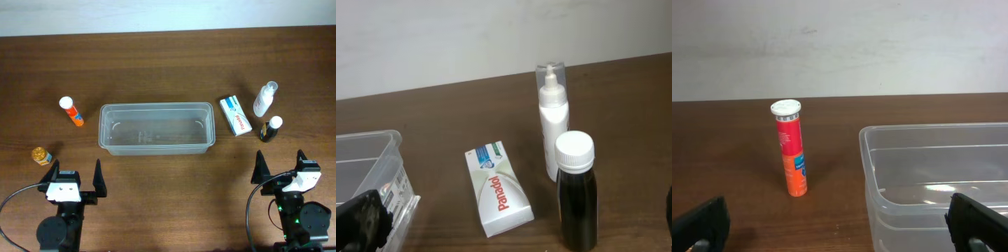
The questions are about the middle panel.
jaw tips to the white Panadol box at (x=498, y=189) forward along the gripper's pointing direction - 16.1 centimetres
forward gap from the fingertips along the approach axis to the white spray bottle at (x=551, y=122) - 17.3 centimetres
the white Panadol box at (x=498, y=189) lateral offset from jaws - 1.8 centimetres to the left
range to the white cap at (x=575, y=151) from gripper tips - 11.8 centimetres
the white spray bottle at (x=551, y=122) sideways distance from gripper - 3.7 centimetres to the right
